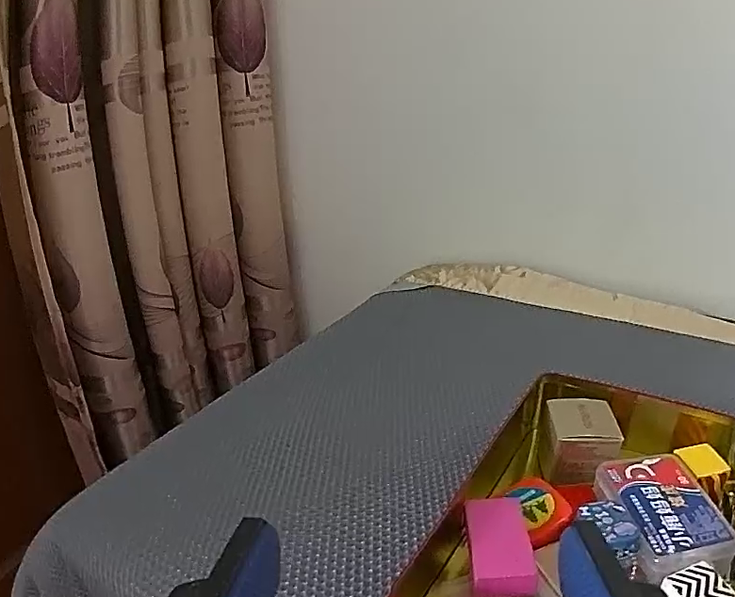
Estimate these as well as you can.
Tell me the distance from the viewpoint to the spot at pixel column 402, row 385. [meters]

0.499 meters

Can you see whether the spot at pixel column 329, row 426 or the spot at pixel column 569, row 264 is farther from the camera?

The spot at pixel column 569, row 264

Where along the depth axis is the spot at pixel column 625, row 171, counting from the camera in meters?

0.636 meters

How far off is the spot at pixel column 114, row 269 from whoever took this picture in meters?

0.740 meters

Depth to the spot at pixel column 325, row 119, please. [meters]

0.838 meters

